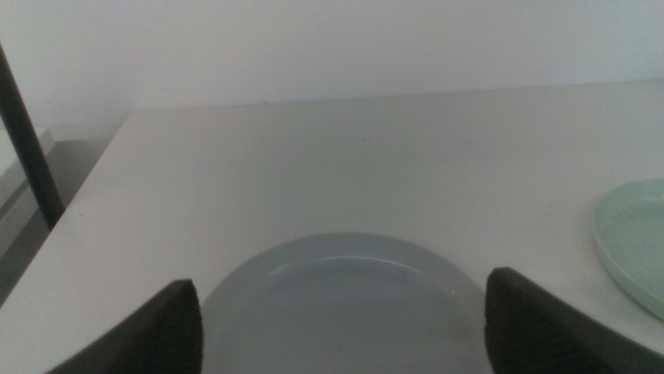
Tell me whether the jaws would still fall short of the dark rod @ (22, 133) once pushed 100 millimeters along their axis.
yep

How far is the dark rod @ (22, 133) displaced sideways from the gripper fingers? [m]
It comes to 0.262 meters to the left.

